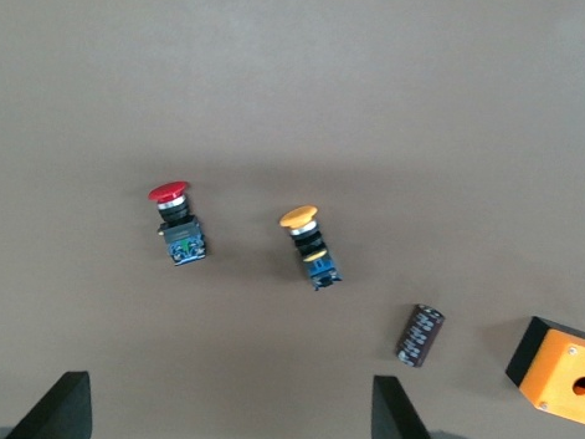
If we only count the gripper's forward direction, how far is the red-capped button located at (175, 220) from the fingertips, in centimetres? 31.1
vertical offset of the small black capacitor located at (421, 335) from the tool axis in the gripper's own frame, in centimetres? 10.8 down
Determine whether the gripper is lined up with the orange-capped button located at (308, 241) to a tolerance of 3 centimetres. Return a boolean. False
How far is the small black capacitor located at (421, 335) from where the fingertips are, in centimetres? 38.6
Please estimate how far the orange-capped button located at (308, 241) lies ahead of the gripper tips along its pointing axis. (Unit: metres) 0.312
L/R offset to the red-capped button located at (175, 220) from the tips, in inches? 3.0 to the left
